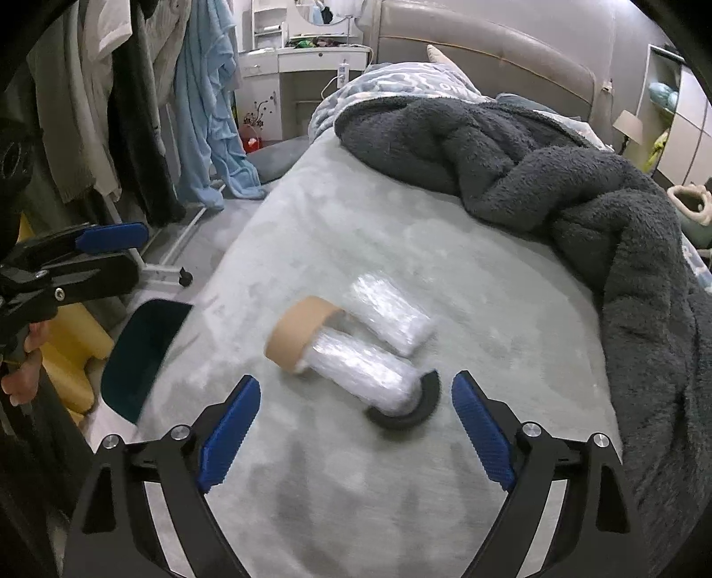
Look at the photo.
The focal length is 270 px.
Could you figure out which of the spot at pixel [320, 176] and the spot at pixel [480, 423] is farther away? The farther one is the spot at pixel [320, 176].
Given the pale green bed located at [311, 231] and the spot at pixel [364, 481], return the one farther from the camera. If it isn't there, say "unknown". The pale green bed located at [311, 231] sits farther back.
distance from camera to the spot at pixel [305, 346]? 5.8 inches from the camera.
